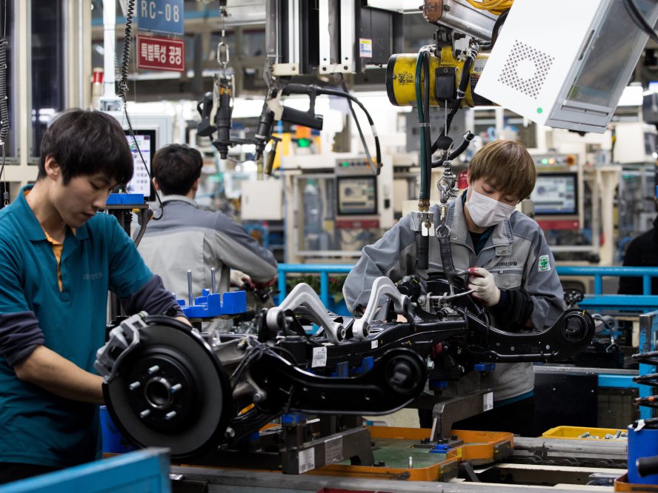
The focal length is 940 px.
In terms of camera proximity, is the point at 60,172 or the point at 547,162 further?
the point at 547,162

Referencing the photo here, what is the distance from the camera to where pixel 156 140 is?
17.3 feet

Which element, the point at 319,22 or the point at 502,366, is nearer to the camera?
the point at 502,366

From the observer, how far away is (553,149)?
9.14m

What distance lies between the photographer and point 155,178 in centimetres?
420

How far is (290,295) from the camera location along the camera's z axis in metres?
2.15

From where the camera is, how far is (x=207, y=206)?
12782 mm

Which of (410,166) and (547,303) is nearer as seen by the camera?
(547,303)

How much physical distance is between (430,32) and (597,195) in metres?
2.26

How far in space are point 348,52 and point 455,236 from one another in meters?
0.96

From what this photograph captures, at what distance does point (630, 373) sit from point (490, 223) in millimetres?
1512

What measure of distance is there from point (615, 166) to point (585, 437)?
258 inches

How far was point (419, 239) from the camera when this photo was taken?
2942 mm

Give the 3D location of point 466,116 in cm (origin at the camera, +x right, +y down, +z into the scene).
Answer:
(121, -114, 827)

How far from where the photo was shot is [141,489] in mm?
1407

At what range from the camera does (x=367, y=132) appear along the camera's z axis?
34.5 feet

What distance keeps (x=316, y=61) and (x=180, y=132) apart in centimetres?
814

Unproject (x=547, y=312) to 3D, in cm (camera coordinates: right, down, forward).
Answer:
(69, 21, 298)

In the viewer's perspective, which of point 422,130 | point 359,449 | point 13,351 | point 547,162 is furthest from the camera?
point 547,162

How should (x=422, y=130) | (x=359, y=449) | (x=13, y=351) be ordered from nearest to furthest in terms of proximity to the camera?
1. (x=13, y=351)
2. (x=359, y=449)
3. (x=422, y=130)

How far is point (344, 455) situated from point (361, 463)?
0.13 metres

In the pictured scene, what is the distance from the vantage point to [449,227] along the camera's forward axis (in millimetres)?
2982

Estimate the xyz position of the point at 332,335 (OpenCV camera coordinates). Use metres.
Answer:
(0.01, 0.21, 2.21)
